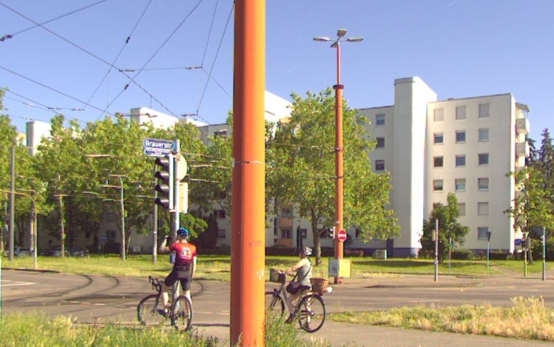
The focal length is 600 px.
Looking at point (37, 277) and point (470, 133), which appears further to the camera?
point (470, 133)

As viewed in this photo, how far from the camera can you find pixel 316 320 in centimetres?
1146

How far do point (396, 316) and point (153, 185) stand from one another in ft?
19.2

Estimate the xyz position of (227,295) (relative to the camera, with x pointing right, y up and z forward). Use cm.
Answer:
(-62, -148, 749)

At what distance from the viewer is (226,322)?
7491mm

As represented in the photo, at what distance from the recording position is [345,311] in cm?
1385

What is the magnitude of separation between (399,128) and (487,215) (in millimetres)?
14241

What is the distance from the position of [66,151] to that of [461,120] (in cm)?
4474

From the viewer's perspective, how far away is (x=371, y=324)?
12.1m

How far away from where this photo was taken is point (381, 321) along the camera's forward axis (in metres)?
12.5

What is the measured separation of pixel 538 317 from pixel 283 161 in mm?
44110

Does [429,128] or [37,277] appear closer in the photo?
[37,277]

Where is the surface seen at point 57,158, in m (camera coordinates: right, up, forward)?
(-21.22, 1.29, 59.10)

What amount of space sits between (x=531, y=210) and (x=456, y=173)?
48.6 ft

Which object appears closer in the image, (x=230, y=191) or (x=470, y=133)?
(x=230, y=191)

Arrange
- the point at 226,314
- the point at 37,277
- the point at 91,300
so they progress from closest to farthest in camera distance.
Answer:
the point at 226,314, the point at 91,300, the point at 37,277

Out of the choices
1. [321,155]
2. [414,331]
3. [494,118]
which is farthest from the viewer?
[494,118]

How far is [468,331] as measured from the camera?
11.1m

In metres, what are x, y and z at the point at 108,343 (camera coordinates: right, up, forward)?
(-2.17, -2.09, 7.61)

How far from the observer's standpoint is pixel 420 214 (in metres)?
61.5

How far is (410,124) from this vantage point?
234 feet

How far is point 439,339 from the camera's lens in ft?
32.8

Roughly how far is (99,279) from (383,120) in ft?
177
